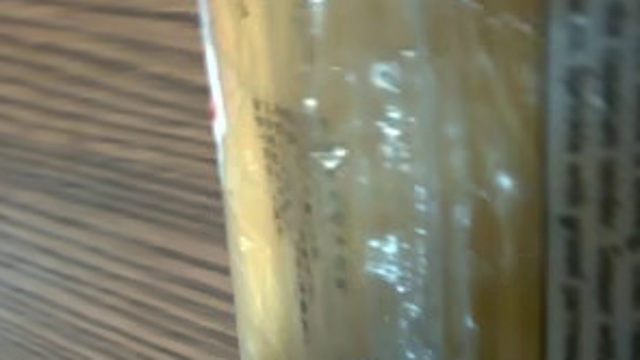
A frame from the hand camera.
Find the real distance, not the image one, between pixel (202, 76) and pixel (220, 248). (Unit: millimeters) About 27 mm
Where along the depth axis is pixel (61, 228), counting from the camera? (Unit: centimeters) About 13.0 cm
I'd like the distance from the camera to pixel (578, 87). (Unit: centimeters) About 7.7 cm
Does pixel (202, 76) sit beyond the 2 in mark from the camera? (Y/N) Y
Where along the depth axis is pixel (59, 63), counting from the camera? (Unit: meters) About 0.121 m
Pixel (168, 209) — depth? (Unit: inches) About 4.6 in
